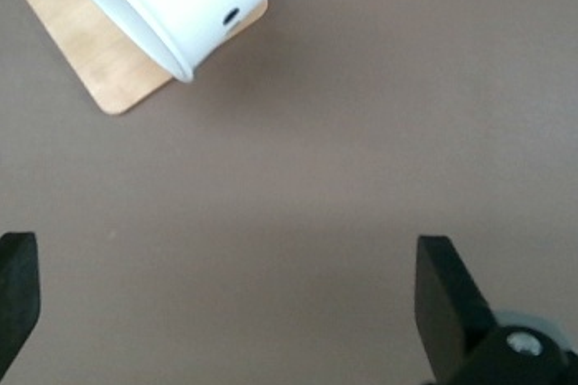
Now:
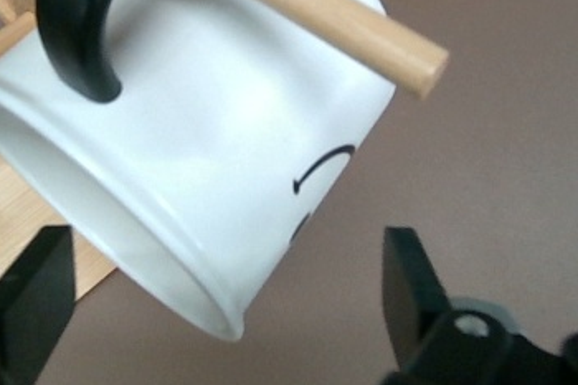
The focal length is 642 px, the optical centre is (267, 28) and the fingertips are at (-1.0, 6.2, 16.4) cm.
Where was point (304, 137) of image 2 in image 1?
out of view
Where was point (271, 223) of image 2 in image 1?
[207, 9]
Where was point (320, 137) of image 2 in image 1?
out of view
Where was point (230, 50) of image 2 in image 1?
out of view
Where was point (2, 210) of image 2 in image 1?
[88, 30]
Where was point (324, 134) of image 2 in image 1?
out of view
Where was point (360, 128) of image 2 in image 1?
out of view
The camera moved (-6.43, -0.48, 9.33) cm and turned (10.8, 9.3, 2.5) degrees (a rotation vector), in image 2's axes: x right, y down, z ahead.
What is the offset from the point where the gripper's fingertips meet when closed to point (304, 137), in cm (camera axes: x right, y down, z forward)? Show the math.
Same point in image 1: out of view, so can't triangulate
Depth ≈ 15.2 cm
Right of the camera = (x - centre x) × depth / focal length = (304 - 267) × 15.2 / 642 = 0.9 cm
Down from the camera = (y - centre y) × depth / focal length = (137 - 28) × 15.2 / 642 = 2.6 cm
Offset = (right, down, depth) - fingertips = (0.9, 2.6, 15.2) - (-1.0, 6.2, 16.4) = (1.9, -3.6, -1.2) cm
If I closed now, would that point be between the fingertips? no
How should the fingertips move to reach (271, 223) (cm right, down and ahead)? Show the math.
Same point in image 1: (207, 9)
Lens distortion: small
Without the rotation = (207, 9) rotated by (-10.8, -9.3, -2.5) degrees = (99, 137)
Disparity in x = 99 - 271 = -172 px
Pixels from centre = 99 - 267 = -168 px
Depth = (focal length × move right - pixels from centre × move ahead) / disparity = (642 × (-6.43) - (-168) × 9.33) / (-172) = (-4128.06 - (-1567.44)) / (-172) = -2560.62 / (-172) = 14.9 cm
Right of the camera = (x - centre x) × depth / focal length = (271 - 267) × 14.9 / 642 = 0.1 cm
Down from the camera = (y - centre y) × depth / focal length = (223 - 28) × 14.9 / 642 = 4.5 cm
Offset = (right, down, depth) - fingertips = (0.1, 4.5, 14.9) - (-1.0, 6.2, 16.4) = (1.1, -1.7, -1.5) cm
If I closed now, would that point be between the fingertips? maybe
